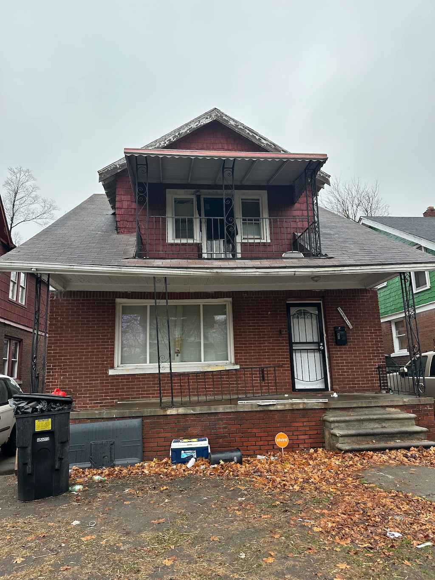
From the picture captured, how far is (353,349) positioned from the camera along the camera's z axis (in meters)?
9.05

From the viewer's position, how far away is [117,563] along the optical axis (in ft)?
10.6

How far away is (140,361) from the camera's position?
8.58 m

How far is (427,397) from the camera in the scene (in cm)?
718

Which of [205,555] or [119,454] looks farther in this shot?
[119,454]

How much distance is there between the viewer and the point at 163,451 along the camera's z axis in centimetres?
655

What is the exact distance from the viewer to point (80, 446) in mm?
6242

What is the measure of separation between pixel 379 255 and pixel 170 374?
196 inches

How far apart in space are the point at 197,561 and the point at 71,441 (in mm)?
3679

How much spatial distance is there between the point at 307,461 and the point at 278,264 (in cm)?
369

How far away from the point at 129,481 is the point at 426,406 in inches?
207

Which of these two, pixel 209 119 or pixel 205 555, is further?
pixel 209 119

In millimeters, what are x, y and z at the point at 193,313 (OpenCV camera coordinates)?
(-531, 535, 8984)

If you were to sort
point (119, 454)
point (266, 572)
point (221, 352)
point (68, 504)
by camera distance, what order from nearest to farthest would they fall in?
point (266, 572), point (68, 504), point (119, 454), point (221, 352)

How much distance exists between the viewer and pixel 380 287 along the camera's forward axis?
35.4 ft

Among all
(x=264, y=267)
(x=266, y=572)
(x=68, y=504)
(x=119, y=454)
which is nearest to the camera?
(x=266, y=572)

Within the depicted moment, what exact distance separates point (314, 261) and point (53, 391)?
586 centimetres

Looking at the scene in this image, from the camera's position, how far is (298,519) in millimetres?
4020

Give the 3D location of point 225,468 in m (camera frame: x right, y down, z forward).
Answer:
(0.12, 2.67, 5.99)

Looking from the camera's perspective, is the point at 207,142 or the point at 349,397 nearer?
the point at 349,397

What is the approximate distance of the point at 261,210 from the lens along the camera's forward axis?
9.99 m

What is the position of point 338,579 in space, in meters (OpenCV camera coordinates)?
(0.89, 2.13, 2.93)

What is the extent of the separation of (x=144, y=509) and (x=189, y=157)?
6310mm
